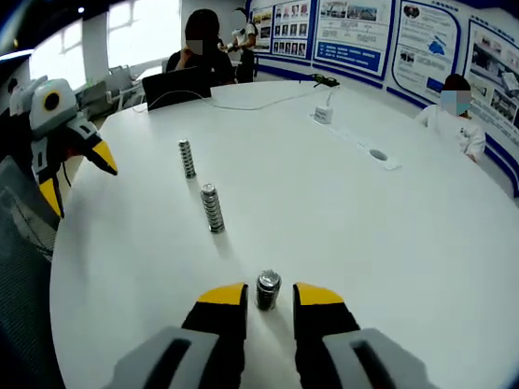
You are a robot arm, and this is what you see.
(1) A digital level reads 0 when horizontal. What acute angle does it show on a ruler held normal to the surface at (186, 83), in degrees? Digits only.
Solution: 12
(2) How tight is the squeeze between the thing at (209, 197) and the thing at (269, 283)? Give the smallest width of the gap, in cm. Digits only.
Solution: 8.2
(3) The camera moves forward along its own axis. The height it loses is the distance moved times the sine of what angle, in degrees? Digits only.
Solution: 43
